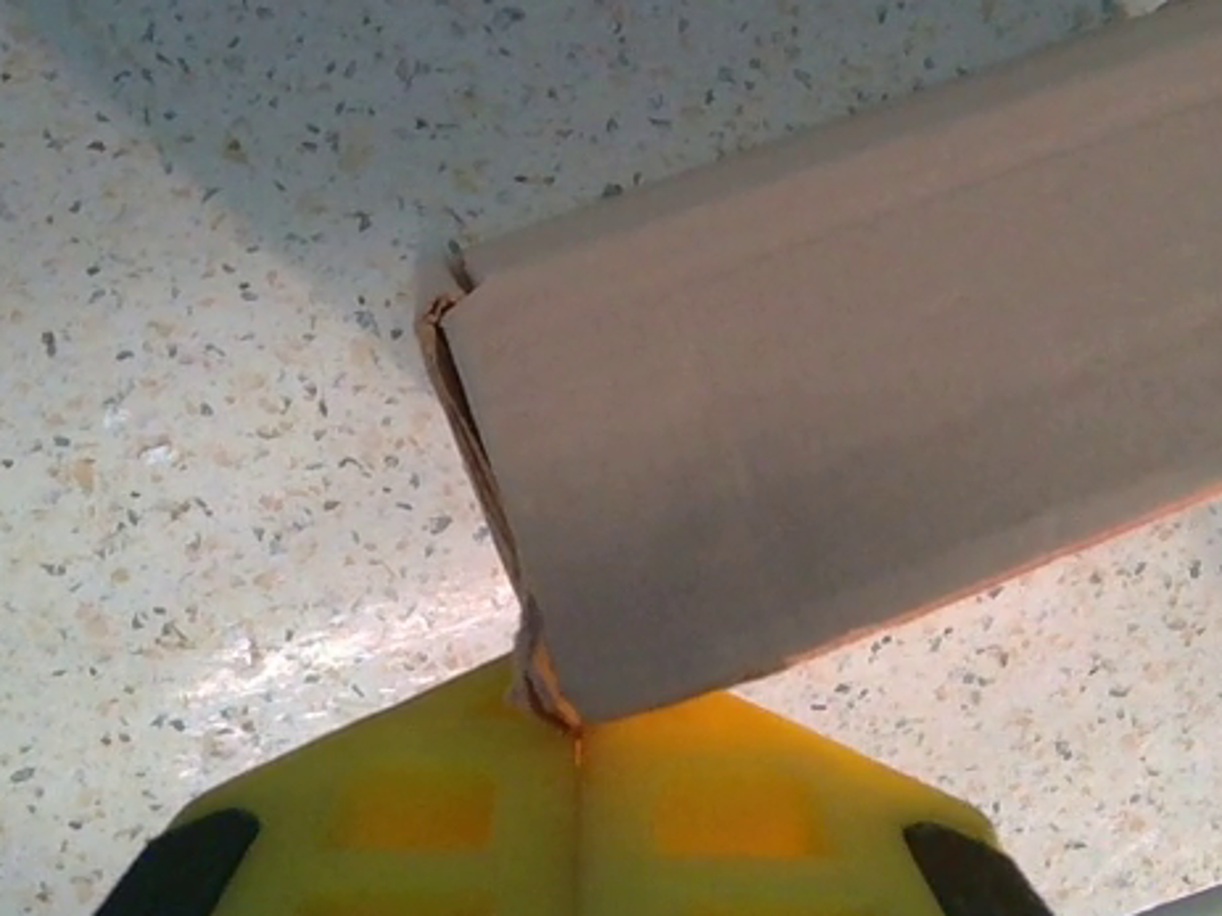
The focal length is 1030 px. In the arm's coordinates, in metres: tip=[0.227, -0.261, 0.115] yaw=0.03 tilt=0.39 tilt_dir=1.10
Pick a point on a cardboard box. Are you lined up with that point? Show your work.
Cardboard box: pixel (808, 386)
Where the gripper would land: (474, 441)
Gap right in the image ≈ 0.015 m
Gap up in the image ≈ 0.032 m
Image right, in the arm's axes = (cos(yaw), sin(yaw)) = (cos(0.03), sin(0.03)) = (1.000, 0.030)
Image up, in the arm's axes = (-sin(yaw), cos(yaw)) = (-0.030, 1.000)
Move = gap right · image right + gap up · image up = 0.015 · (1.000, 0.030) + 0.032 · (-0.030, 1.000) = (0.014, 0.032) m
Target = tip + move = (0.227, -0.261) + (0.014, 0.032) = (0.241, -0.229) m
Length of the move = √(0.014² + 0.032²) = 0.035 m
Lined up (within 0.02 m)? 0.035 ≥ 0.02, so no
